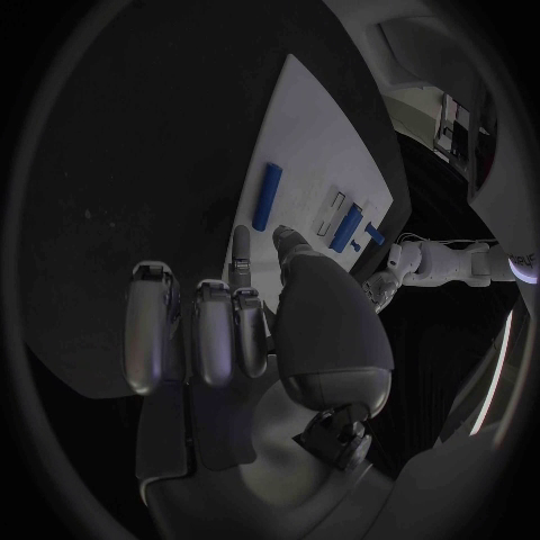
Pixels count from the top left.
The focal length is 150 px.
nearer to lens (the point at (149, 218) / the point at (185, 259)): the point at (149, 218)
the point at (252, 230) distance from viewpoint: 159 millimetres
less depth (the point at (362, 118) vs the point at (152, 236)): the point at (152, 236)
